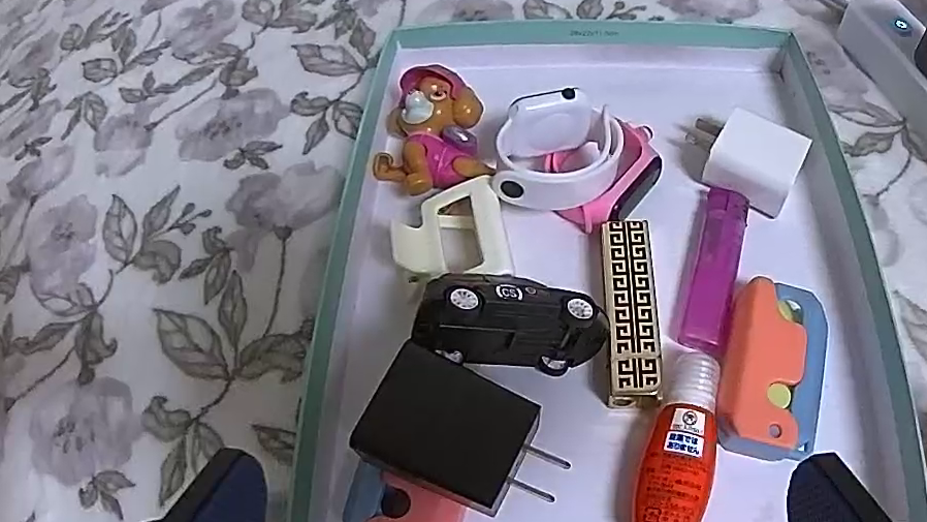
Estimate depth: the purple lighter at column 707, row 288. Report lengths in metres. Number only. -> 0.261
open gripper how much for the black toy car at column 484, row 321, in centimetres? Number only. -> 3.3
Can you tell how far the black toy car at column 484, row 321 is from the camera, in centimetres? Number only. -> 22.2
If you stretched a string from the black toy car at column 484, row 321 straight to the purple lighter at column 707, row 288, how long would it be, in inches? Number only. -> 3.9
